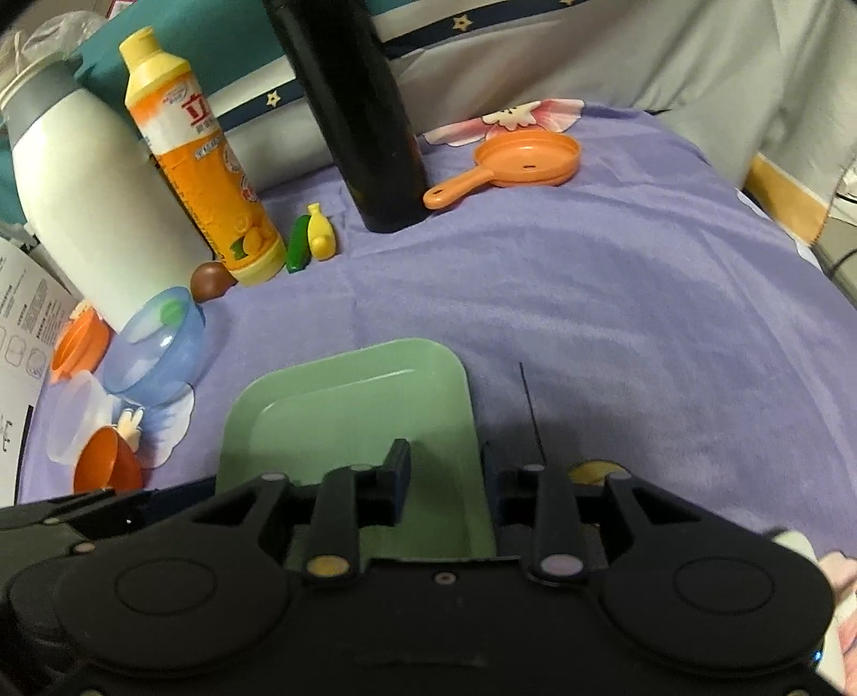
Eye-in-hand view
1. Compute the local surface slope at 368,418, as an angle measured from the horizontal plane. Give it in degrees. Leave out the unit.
0
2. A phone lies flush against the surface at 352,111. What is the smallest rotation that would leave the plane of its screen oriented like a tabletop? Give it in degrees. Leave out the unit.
87
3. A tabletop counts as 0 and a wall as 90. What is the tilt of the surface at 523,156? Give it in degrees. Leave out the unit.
10
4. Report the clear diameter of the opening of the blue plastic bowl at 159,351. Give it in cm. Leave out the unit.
9.8
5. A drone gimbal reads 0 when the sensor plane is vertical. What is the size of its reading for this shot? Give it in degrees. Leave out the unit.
50
